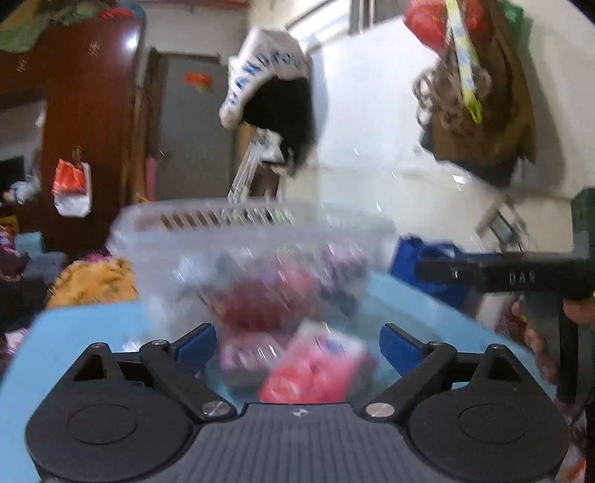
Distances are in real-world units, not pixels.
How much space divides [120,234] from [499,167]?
0.683 meters

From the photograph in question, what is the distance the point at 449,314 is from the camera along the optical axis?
362 millimetres

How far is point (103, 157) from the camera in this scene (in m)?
1.717

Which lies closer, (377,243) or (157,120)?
(377,243)

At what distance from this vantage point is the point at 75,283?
830 millimetres

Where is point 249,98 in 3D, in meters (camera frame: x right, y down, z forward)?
(-0.214, -0.740, 1.069)

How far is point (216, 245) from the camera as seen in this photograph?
0.197m

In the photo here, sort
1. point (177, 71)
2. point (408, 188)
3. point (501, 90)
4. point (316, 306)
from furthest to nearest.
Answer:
point (177, 71), point (408, 188), point (501, 90), point (316, 306)

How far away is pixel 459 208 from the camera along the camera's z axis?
693 millimetres

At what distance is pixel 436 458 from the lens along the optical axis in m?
0.042

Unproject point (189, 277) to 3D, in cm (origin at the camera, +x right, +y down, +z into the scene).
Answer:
(-8.2, 1.0, 20.1)

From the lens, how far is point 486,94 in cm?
33.9

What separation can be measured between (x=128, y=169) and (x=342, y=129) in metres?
1.996

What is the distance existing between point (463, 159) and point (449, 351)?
558 mm

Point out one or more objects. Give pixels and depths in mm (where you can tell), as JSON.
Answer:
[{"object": "light blue table", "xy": [74, 334], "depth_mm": 234}, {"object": "clear slotted plastic basket", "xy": [238, 238]}, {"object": "white wall", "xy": [372, 111], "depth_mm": 950}, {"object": "pink-red packet", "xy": [316, 367]}, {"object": "purple packet", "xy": [249, 356]}]

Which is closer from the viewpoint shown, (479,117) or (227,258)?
(227,258)

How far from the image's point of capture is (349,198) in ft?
3.745

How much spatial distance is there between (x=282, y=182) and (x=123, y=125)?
4.840 ft
